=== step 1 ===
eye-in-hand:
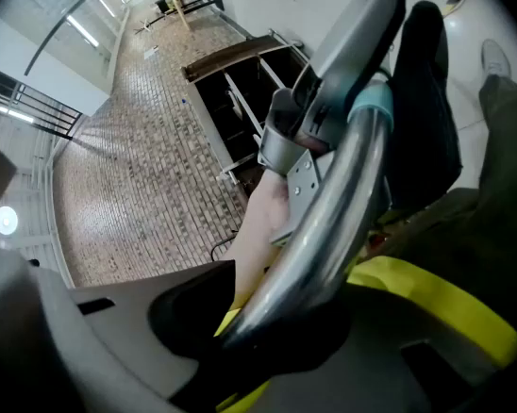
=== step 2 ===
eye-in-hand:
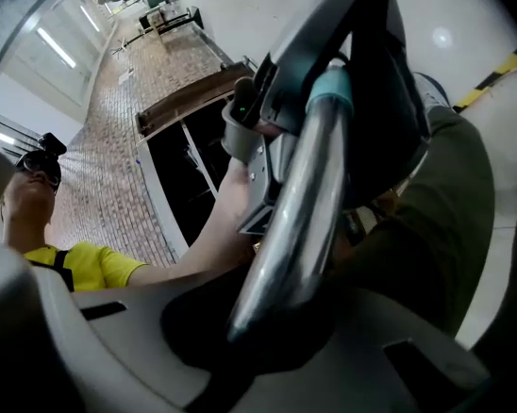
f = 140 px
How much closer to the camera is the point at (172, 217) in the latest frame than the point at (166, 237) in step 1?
2.0 feet
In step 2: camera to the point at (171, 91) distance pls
3.6 feet
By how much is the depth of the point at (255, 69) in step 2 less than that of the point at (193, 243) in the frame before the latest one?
1.8 feet
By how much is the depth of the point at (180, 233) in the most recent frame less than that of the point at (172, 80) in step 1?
1.8 feet
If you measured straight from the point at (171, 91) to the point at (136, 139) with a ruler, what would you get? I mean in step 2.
2.1 feet
